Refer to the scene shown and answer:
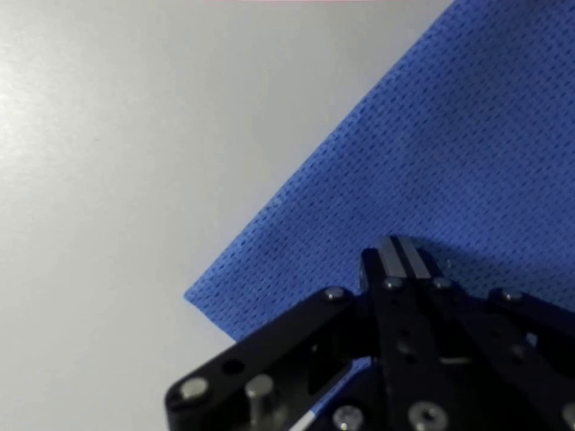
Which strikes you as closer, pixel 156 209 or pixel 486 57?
pixel 486 57

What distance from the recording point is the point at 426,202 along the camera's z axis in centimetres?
16.4

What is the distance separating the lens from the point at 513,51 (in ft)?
0.483

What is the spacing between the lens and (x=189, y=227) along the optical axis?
0.193 meters

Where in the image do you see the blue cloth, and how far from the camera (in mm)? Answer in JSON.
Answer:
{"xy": [475, 149], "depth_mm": 158}

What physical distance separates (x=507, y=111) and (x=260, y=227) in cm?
10.2

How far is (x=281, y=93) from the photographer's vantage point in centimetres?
17.8

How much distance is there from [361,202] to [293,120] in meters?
0.044

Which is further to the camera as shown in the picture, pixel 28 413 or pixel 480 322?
pixel 28 413

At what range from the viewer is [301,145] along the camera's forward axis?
181 mm

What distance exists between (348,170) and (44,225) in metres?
0.137

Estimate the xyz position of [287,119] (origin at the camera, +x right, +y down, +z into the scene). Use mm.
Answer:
(0, -39, 180)

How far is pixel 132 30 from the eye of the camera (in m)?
0.183

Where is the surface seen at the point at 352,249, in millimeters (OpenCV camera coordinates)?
(26, 14, 174)

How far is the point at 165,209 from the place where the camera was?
0.634ft

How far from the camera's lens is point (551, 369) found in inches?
3.42

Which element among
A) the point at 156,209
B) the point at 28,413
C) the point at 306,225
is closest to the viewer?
the point at 306,225

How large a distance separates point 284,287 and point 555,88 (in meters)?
0.126
